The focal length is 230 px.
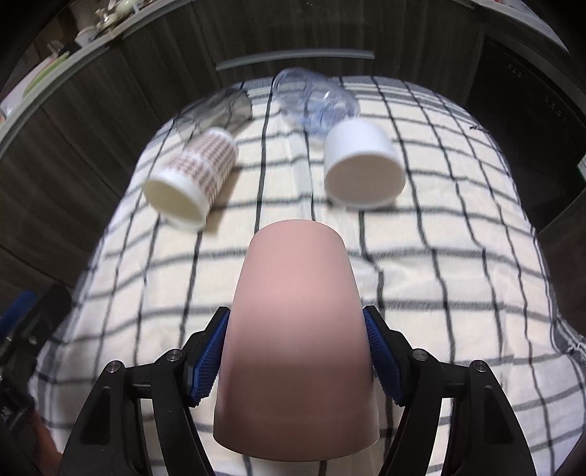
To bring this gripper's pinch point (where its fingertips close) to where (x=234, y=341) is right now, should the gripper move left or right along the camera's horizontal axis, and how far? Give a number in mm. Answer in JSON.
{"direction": "left", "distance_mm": 27}

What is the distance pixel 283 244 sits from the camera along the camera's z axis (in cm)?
10.0

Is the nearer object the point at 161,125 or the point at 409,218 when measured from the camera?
the point at 409,218

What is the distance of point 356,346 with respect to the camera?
0.082 metres

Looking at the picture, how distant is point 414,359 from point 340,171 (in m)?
0.137

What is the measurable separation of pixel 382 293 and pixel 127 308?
24.5cm

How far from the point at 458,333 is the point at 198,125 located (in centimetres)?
34.0

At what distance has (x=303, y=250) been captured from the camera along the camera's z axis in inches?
3.76

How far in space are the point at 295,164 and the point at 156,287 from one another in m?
0.193

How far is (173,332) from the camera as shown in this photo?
0.168 meters

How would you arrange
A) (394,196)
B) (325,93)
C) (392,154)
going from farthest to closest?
1. (325,93)
2. (394,196)
3. (392,154)

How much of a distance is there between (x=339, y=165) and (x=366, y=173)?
2.2 cm

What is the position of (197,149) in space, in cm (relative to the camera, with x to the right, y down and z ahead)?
(-9.1, -9.5, 17.9)

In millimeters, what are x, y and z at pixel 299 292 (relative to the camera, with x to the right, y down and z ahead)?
(1, 16, 86)

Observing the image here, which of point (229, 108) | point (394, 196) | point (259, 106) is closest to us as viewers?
point (394, 196)

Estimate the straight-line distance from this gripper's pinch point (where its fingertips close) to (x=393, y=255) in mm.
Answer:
100

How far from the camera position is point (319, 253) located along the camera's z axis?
0.309 feet

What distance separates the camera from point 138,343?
0.165 m

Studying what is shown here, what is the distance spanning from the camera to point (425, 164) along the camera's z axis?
0.216 metres

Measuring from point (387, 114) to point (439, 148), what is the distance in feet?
0.293

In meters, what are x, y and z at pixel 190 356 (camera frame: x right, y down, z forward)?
(-0.041, 0.040, 0.073)

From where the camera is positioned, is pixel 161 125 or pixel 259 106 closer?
pixel 259 106

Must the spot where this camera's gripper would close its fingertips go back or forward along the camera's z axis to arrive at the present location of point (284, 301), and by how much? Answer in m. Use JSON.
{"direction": "back", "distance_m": 0.044}

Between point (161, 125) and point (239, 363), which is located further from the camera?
point (161, 125)

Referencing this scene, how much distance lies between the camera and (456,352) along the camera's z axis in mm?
135

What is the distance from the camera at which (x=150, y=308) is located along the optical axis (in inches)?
7.05

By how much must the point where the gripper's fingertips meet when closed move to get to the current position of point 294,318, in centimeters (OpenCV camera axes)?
(-0.2, -1.2, -4.8)
